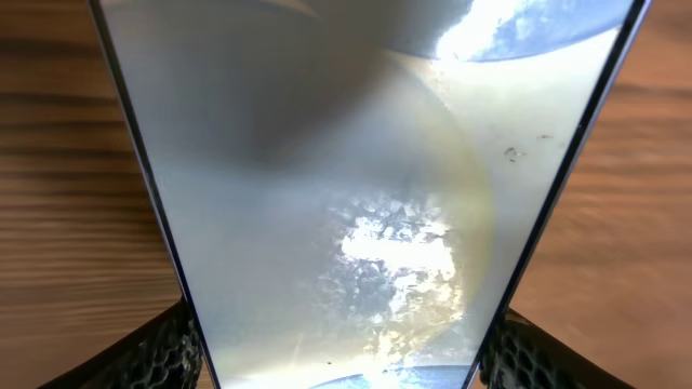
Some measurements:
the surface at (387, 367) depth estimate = 97 mm
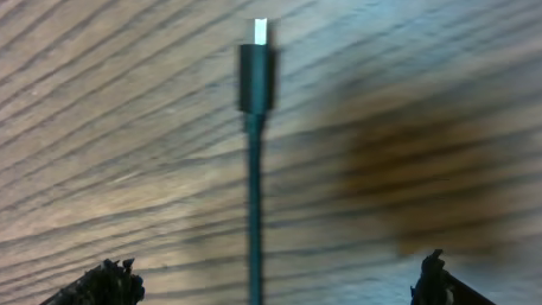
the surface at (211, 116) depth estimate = 125 mm
